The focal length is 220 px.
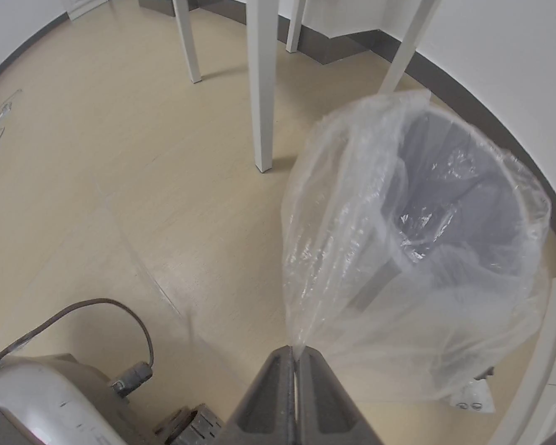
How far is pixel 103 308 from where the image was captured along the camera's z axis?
0.323 meters

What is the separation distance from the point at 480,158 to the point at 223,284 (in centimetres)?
42.1

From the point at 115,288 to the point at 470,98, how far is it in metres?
1.107

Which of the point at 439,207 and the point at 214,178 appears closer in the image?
the point at 439,207

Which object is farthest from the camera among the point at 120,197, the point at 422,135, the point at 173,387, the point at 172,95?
the point at 172,95

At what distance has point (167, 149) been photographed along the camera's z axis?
17.67 inches

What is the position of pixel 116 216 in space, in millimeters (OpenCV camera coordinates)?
(-333, -17, 388)

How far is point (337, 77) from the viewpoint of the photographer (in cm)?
57.9

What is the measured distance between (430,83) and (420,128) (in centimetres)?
66.1

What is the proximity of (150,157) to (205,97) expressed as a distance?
21.4 cm

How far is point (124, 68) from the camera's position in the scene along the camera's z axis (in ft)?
1.901

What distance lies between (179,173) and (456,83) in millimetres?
886

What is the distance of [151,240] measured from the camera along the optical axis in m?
0.375

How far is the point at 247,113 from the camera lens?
49.5cm

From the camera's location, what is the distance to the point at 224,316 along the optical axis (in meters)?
0.336

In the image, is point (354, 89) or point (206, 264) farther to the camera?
point (354, 89)

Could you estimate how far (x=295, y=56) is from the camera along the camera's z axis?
0.609 metres

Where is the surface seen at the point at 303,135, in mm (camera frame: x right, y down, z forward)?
(58, -201, 480)

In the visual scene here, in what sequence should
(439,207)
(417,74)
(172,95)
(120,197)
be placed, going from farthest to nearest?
(417,74)
(172,95)
(120,197)
(439,207)

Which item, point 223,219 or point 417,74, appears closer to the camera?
point 223,219

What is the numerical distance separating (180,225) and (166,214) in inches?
1.58

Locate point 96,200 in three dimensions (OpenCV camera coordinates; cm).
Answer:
(-40.1, -5.4, 39.9)

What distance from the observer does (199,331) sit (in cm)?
32.4
